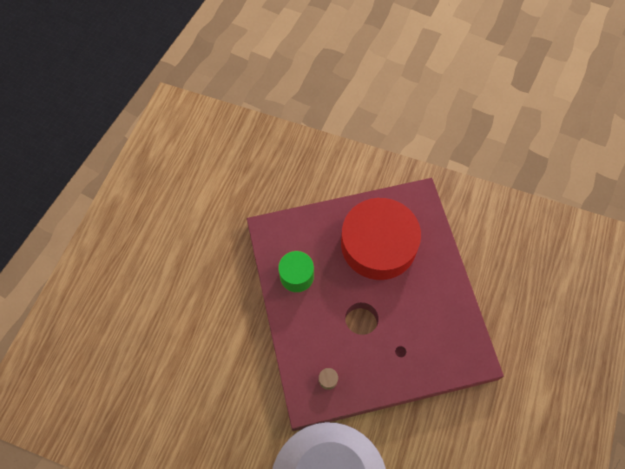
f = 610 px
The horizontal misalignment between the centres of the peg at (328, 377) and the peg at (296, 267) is 3 inches.
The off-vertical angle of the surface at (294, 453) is 26°.
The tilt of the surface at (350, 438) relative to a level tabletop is 64°.
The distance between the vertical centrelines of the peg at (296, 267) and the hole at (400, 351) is 3 inches.
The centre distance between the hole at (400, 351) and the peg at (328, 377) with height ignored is 2 inches.
